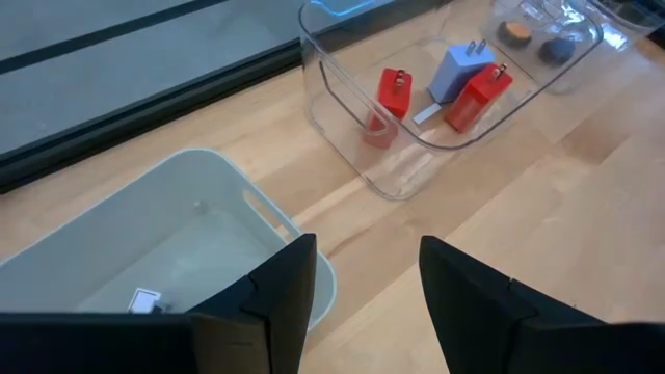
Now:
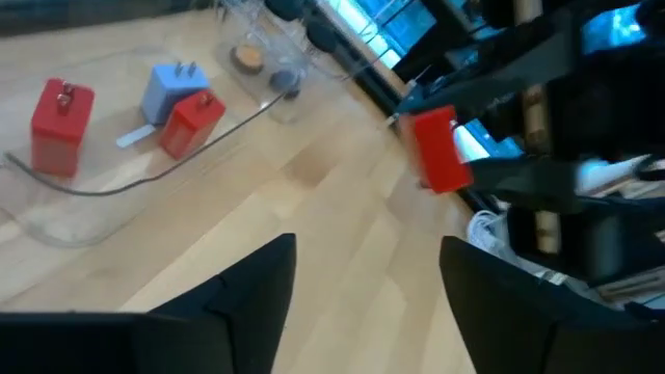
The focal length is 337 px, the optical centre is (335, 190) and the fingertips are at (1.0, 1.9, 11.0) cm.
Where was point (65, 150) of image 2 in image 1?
[395, 122]
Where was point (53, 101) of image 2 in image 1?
[390, 84]
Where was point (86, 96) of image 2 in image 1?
[408, 79]
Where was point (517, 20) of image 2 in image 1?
out of view
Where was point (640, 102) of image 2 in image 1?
out of view
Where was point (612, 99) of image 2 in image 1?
out of view
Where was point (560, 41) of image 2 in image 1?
out of view
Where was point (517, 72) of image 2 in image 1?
out of view
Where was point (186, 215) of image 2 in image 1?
[471, 183]
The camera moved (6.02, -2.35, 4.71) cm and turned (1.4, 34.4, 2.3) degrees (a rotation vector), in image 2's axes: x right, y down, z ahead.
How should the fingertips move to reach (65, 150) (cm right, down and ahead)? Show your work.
In image 1: (395, 122)
Lens distortion: small
Corrected for the turn = (395, 122) rotated by (-1.4, -34.4, -2.3) degrees = (180, 127)
Shift in x = 180 − 65 = 115 px
Pixels from centre = 180 − 335 = -155 px
Depth = (focal length × move right − pixels from centre × move ahead) ÷ shift = (337 × 6.02 − (-155) × 4.71) ÷ 115 = (2028.74 − (-730.05)) ÷ 115 = 2758.79 ÷ 115 = 24.0 cm
Right of the camera ≈ -19.5 cm
Down from the camera ≈ -2.9 cm
From the fingertips = (right, down, depth) − fingertips = (-19.5, -2.9, 24.0) − (1.0, 1.9, 11.0) = (-20.5, -4.8, 13.0) cm
Between the fingers? no
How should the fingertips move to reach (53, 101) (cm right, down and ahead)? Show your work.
In image 1: (390, 84)
Lens distortion: small
Corrected for the turn = (390, 84) rotated by (-1.4, -34.4, -2.3) degrees = (173, 86)
Shift in x = 173 − 53 = 120 px
Pixels from centre = 173 − 335 = -162 px
Depth = (focal length × move right − pixels from centre × move ahead) ÷ shift = (337 × 6.02 − (-162) × 4.71) ÷ 120 = (2028.74 − (-763.02)) ÷ 120 = 2791.76 ÷ 120 = 23.3 cm
Right of the camera ≈ -19.8 cm
Down from the camera ≈ -6.2 cm
From the fingertips = (right, down, depth) − fingertips = (-19.8, -6.2, 23.3) − (1.0, 1.9, 11.0) = (-20.8, -8.1, 12.3) cm
Between the fingers? no
